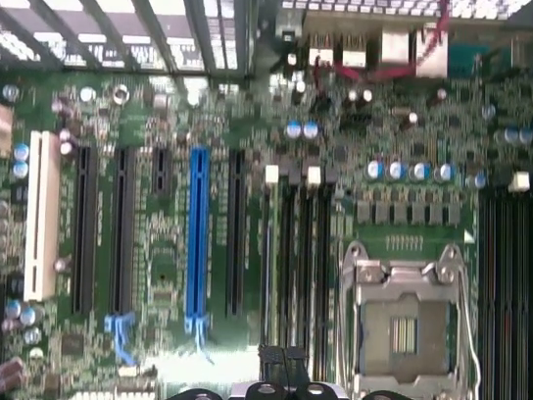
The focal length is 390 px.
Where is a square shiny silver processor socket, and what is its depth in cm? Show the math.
Pixel: (407, 331)
Endpoints: (338, 325), (471, 329)
Size in the image = sqrt((471 - 338)^2 + (329 - 325)^2) = 133 px
True size ≈ 7.6 cm
Depth = focal length * true size / size in the image = 390 * 7.6 / 133 = 22.3 cm
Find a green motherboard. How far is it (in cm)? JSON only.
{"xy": [167, 268], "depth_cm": 21.4}
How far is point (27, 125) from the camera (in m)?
0.212
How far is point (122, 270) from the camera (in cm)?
20.8
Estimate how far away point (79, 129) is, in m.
0.212
